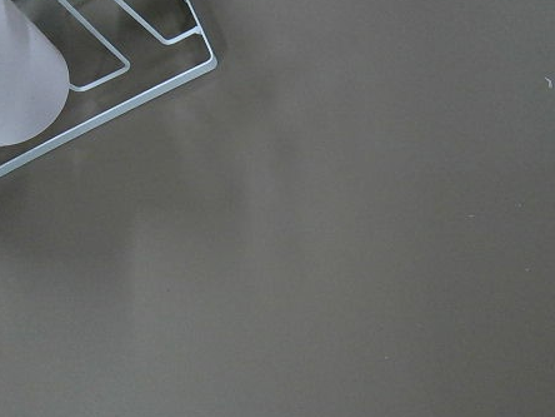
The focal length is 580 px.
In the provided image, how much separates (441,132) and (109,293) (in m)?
0.258

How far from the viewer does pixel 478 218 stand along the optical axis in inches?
15.38

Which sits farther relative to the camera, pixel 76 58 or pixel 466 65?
pixel 76 58

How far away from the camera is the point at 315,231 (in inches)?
15.79

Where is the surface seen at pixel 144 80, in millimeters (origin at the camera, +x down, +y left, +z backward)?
(-93, 97, -423)

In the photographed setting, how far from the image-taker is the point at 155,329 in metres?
0.406

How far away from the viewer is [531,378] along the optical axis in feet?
1.238

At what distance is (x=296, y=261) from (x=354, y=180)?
6.8 cm

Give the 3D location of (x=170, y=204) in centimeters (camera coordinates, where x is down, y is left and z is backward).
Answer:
(-0.3, 7.6, -41.4)

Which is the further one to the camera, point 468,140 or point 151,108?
point 151,108

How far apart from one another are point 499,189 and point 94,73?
0.981 ft

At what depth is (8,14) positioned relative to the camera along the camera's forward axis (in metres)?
0.286

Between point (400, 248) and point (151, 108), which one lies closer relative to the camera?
point (400, 248)

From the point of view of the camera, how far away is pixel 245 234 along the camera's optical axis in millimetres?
406

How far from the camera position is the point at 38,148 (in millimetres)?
418

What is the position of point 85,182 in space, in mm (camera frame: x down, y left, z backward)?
(-19, 139, -422)

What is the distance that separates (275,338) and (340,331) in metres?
0.044

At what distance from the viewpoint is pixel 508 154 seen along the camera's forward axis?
1.288 ft

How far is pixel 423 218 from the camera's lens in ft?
1.294

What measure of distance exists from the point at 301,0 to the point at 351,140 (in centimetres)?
10.9

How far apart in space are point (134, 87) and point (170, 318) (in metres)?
0.169
